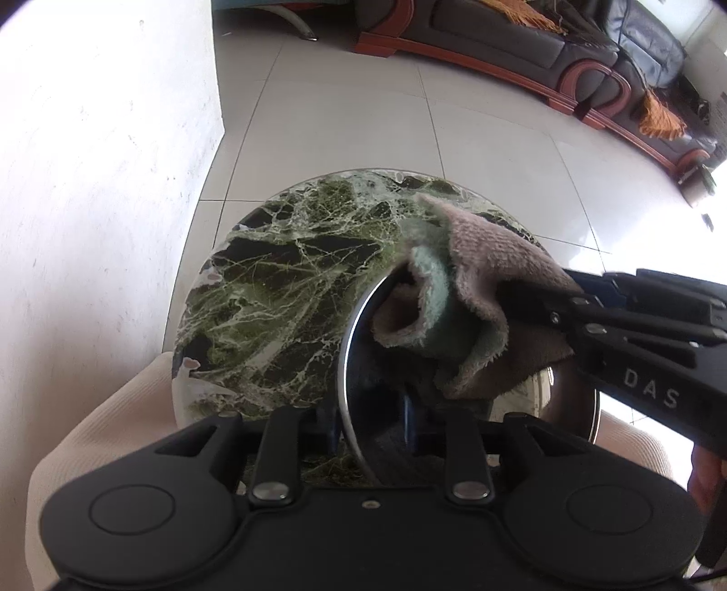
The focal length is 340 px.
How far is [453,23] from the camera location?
1010 mm

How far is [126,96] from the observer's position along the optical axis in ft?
1.074

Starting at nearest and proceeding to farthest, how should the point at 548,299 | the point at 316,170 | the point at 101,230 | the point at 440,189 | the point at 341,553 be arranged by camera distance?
the point at 341,553 → the point at 548,299 → the point at 440,189 → the point at 101,230 → the point at 316,170

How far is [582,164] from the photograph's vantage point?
120.4 cm

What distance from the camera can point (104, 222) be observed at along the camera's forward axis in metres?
0.359

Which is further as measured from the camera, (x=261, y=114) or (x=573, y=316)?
(x=261, y=114)

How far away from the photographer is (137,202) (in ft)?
1.481

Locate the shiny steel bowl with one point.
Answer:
[347, 363]

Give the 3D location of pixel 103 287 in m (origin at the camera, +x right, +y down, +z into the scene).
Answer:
(-0.395, -0.034, 0.378)

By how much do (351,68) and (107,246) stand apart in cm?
118.5

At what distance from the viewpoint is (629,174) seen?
132.5cm

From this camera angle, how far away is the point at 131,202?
0.431 metres

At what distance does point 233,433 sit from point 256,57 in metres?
1.518

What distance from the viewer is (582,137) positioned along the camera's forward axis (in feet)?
4.322

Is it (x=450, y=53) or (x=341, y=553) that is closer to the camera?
(x=341, y=553)

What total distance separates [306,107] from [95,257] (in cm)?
88.0

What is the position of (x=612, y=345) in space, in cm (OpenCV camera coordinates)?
(7.7, 1.1, 8.9)

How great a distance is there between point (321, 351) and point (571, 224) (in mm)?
1158
